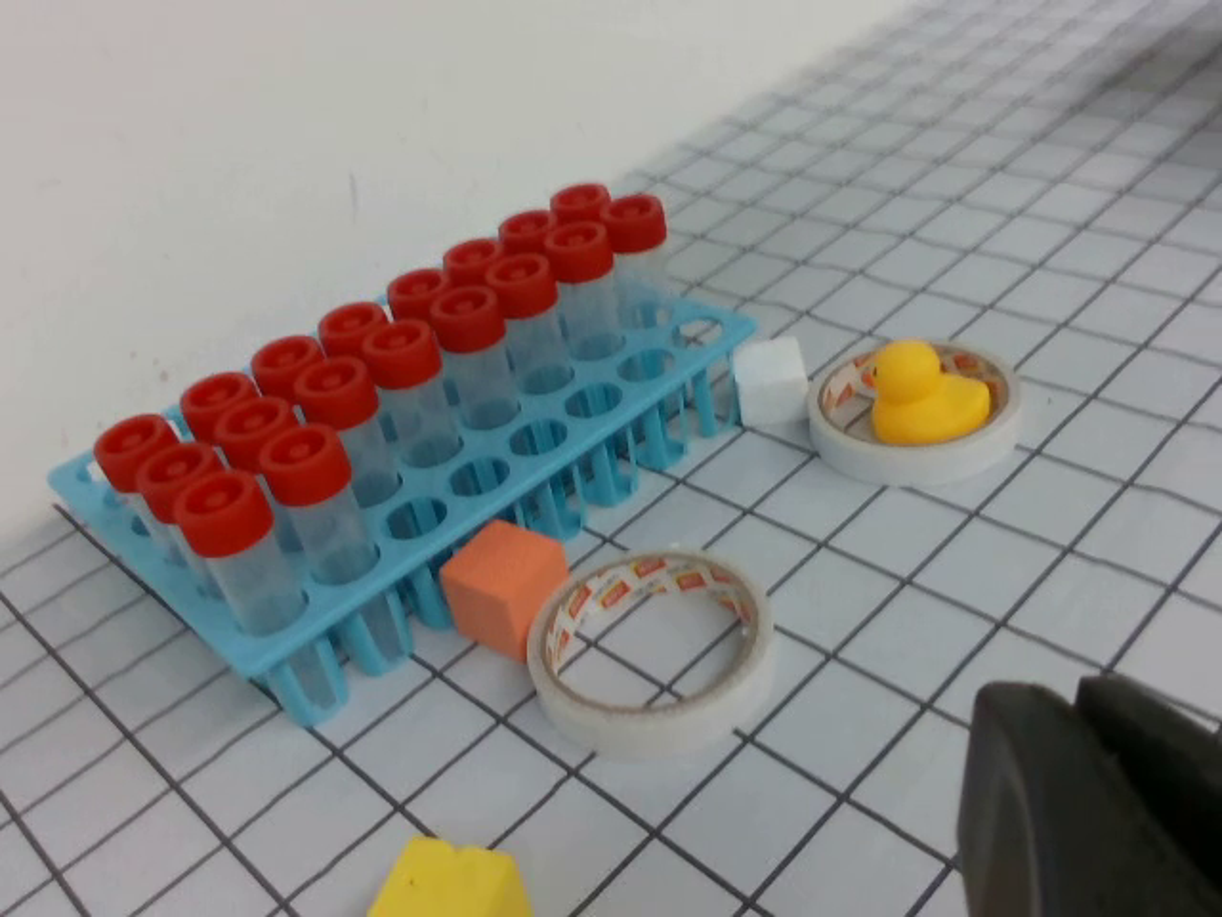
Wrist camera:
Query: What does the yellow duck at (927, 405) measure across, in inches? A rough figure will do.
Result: 2 in
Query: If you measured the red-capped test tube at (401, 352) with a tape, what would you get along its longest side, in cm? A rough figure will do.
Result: 6 cm
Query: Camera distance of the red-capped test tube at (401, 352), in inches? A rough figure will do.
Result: 18 in
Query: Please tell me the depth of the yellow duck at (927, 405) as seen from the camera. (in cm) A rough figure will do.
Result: 50 cm
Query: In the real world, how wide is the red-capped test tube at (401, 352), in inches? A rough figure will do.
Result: 1 in
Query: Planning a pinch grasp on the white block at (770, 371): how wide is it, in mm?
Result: 31 mm
